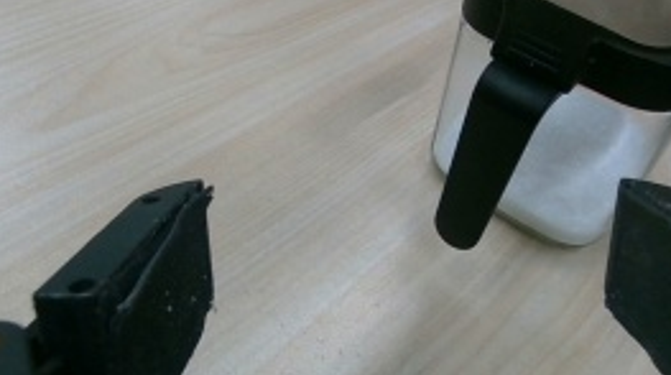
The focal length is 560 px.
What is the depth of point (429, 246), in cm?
19.1
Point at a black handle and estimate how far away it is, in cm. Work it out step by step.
Position in the image: (516, 93)
Edges: (461, 138), (514, 168)
Span in pixels = √((514 - 461)² + (168 - 138)²) = 61 px
True span ≈ 1.6 cm
Depth = focal length · true span / span in pixels = 560 · 1.6 / 61 = 14.7 cm
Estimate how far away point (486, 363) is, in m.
0.163
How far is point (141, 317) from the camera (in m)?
0.070
